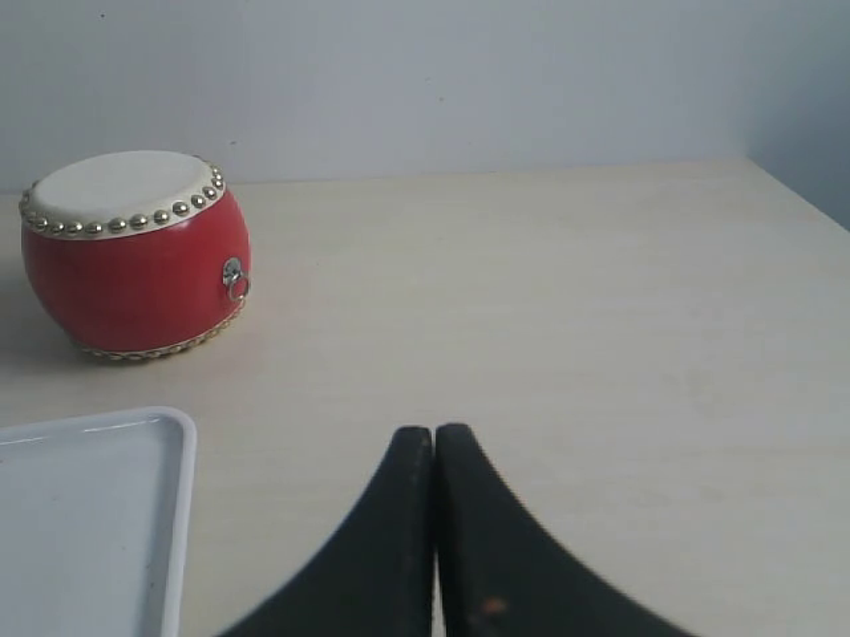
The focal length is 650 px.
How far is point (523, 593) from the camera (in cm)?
6.8
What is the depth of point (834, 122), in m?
0.701
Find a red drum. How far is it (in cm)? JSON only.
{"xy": [134, 259], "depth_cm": 38.6}
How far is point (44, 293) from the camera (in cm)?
40.8
